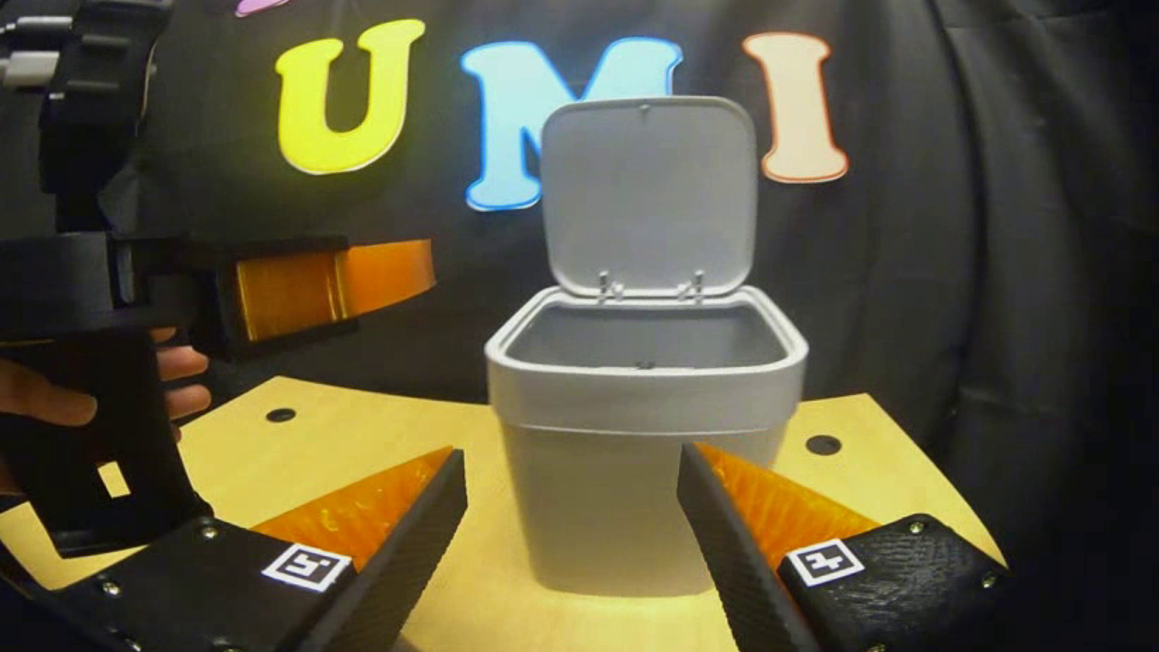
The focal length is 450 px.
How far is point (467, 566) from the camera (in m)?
0.336
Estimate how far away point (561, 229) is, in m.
0.430
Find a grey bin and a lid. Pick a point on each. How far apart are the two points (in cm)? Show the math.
Grey bin: at (640, 350), depth ≈ 44.3 cm
Lid: at (647, 163), depth ≈ 39.9 cm
Gap across the image ≈ 20.5 cm
Depth gap = 44.3 − 39.9 = 4.4 cm
Distance = √(gap across the image² + depth gap²) = √(20.5² + 4.4²) = 21.0 cm
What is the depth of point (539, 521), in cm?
28.9
